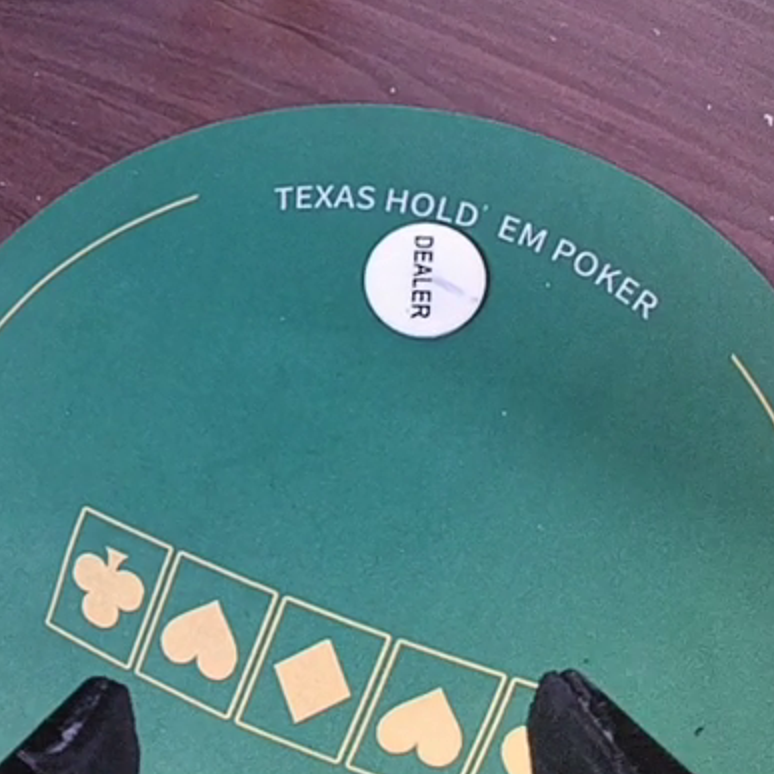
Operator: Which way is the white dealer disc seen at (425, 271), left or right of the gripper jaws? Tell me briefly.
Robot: From what I can see, right.
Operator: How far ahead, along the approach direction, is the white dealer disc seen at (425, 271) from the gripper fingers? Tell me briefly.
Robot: 19.1 cm along the approach axis.
